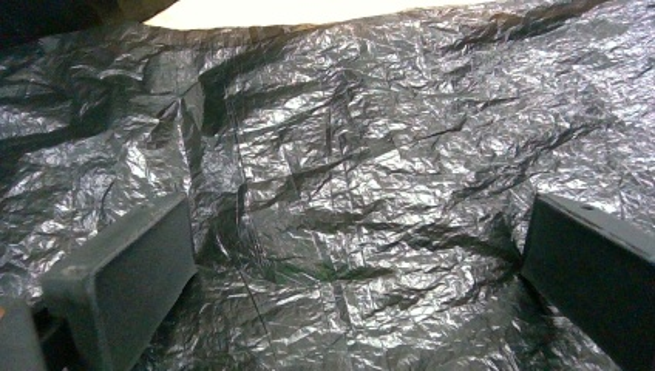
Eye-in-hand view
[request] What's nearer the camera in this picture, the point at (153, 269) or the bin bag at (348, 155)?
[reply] point at (153, 269)
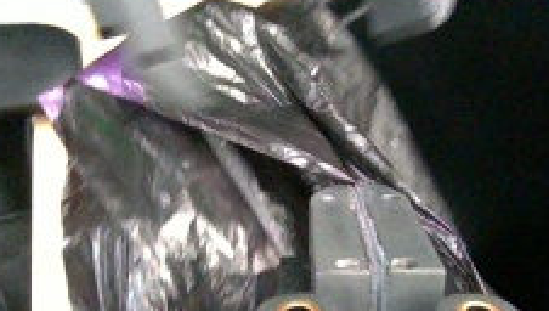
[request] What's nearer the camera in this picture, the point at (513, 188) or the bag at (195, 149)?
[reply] bag at (195, 149)
